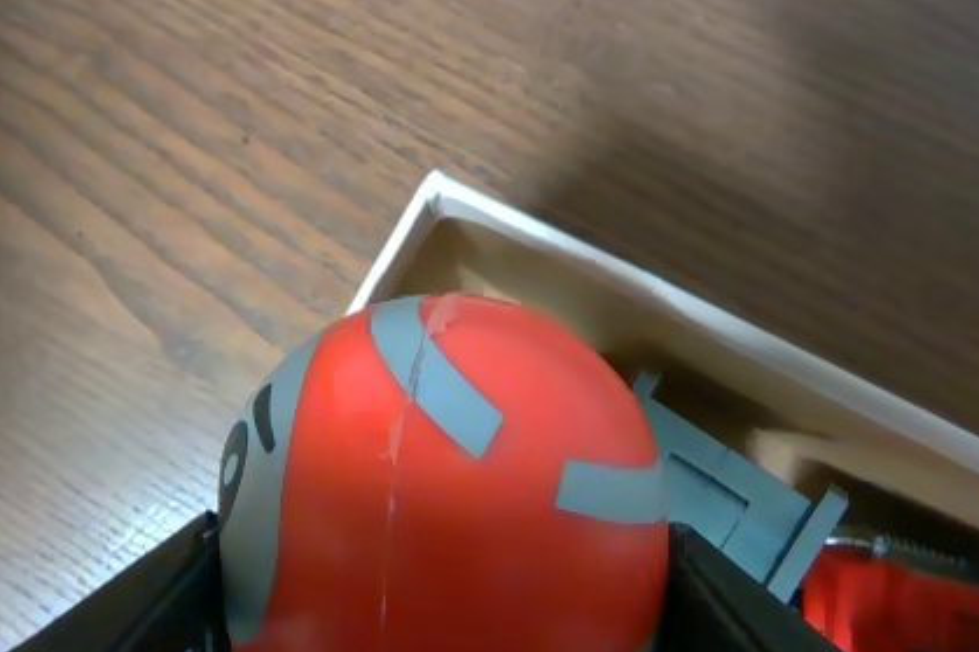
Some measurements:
<question>A puck slides from the red toy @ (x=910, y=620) horizontally toward the right border of the image. Will it go over the image's central vertical line?</question>
<answer>no</answer>
<question>On which side should I place a label so it sits over the red toy, right or left?</question>
<answer>right</answer>
